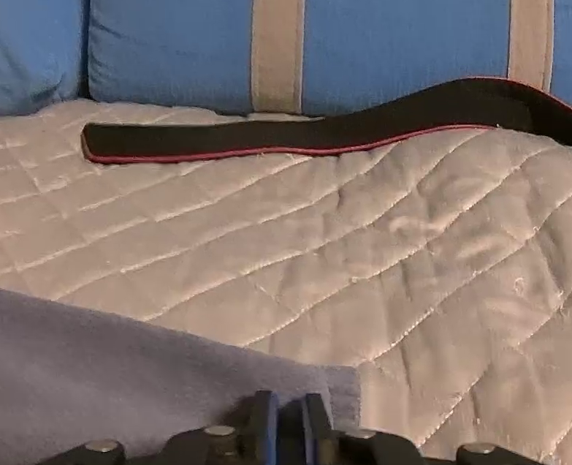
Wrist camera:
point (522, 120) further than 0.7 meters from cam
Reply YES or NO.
NO
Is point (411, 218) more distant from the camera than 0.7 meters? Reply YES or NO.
NO
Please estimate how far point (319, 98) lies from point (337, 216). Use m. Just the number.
0.156
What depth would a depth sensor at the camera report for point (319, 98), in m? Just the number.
0.468
